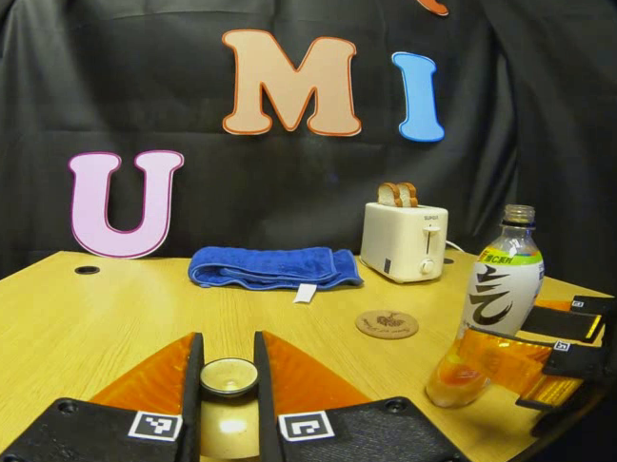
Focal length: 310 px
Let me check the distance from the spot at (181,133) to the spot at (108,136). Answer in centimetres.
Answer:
19.2 cm
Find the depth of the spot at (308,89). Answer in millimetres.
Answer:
671 mm
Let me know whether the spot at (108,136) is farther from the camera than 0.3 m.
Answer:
yes
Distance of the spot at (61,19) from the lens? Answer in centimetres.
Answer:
43.9 cm
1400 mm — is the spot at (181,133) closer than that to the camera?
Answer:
yes
